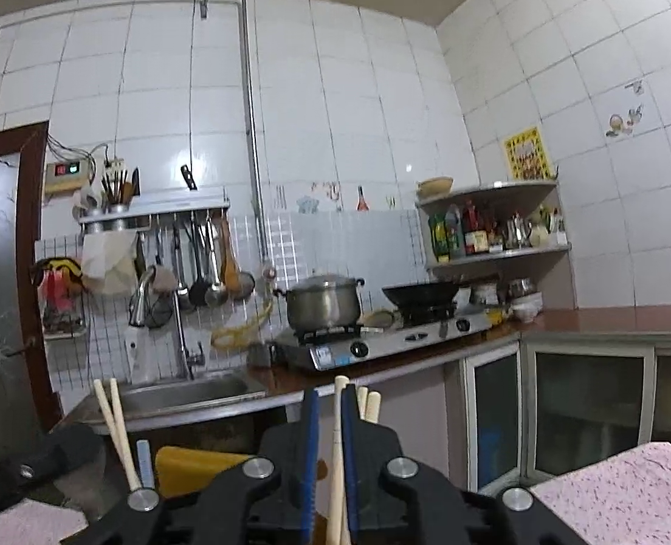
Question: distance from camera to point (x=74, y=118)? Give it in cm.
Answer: ~122.3 centimetres

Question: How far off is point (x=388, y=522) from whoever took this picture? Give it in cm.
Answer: ~6.5 centimetres

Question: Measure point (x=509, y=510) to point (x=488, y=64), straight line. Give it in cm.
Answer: ~239.8 centimetres

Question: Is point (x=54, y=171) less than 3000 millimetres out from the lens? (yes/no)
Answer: Yes

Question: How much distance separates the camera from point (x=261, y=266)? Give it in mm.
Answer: ~1481 millimetres

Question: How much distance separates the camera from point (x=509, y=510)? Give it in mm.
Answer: ~61 millimetres

